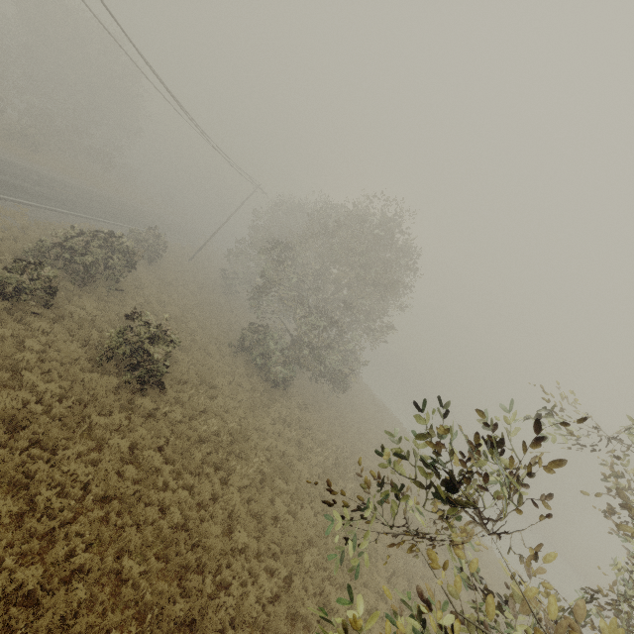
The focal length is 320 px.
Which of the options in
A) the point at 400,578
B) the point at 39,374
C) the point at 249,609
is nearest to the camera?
the point at 249,609

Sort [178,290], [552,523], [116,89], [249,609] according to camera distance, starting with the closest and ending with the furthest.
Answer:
[249,609], [178,290], [116,89], [552,523]

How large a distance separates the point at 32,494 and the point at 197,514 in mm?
4159

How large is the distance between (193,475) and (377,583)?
836 cm

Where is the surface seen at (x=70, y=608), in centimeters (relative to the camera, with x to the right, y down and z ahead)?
(-484, 574, 624)

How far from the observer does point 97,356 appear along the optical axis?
1243cm

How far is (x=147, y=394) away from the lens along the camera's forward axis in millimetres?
12844

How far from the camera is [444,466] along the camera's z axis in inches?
107

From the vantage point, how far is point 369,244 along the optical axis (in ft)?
71.3

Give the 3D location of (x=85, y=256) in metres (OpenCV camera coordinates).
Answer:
(-11.42, -3.01, 15.65)

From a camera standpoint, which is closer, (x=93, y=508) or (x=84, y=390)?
(x=93, y=508)

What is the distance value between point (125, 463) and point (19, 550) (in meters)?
3.47

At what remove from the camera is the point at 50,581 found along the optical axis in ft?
21.0

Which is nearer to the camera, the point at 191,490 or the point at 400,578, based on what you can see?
the point at 191,490

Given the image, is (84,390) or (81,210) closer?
(84,390)

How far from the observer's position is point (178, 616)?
24.1 feet

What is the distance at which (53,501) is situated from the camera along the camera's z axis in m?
7.29

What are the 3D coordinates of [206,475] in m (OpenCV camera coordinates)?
(-3.92, 5.61, 11.25)

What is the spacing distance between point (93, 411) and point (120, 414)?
822 millimetres
